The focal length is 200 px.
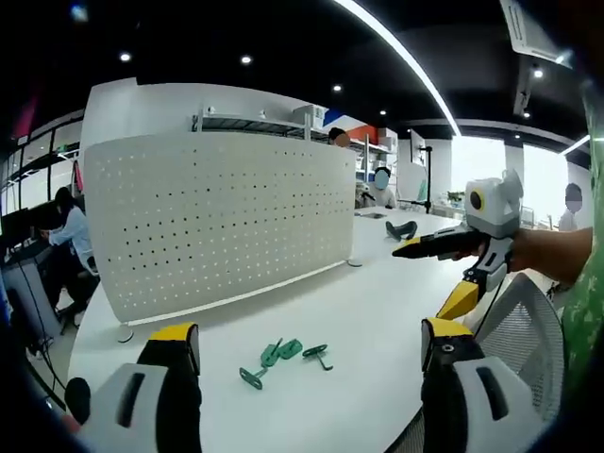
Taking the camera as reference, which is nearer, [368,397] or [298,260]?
[368,397]

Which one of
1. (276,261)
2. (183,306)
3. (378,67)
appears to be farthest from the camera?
(378,67)

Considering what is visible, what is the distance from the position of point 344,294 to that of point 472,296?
1.169 ft

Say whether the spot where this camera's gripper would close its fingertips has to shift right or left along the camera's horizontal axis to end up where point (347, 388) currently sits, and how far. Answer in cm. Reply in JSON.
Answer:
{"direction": "right", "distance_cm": 6.0}

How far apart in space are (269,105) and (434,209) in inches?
129.15

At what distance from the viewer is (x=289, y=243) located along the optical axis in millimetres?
505

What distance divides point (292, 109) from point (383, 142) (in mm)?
2664

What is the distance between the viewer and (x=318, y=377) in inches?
9.45

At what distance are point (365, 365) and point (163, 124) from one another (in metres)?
2.967

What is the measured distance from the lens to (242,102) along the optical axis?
245.9 cm

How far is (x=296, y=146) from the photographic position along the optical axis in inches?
18.00

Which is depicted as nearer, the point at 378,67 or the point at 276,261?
the point at 276,261

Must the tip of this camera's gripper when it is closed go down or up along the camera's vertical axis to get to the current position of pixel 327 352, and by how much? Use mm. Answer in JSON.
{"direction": "down", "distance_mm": 154}

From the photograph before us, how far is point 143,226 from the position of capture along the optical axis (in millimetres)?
278

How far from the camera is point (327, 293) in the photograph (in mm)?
483

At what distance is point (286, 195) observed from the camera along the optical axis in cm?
47.1

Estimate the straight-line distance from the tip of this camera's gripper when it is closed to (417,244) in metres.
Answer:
0.207

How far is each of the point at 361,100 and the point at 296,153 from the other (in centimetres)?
414.1

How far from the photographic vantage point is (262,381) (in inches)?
8.91

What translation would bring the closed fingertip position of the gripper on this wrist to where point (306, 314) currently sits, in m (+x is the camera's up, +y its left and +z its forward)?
(-0.126, 0.000, 0.273)

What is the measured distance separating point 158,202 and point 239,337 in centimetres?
29.1

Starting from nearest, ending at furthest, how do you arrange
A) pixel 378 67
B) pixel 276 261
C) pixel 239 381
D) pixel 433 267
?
pixel 239 381
pixel 276 261
pixel 433 267
pixel 378 67

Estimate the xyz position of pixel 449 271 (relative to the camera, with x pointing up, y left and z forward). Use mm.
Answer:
(-140, -498, 560)

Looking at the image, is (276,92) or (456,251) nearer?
(456,251)

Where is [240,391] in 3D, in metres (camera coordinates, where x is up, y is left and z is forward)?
(-0.225, 0.095, 0.202)

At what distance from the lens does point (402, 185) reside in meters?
4.941

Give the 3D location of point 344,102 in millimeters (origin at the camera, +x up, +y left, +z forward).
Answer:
(2719, -793, 3535)
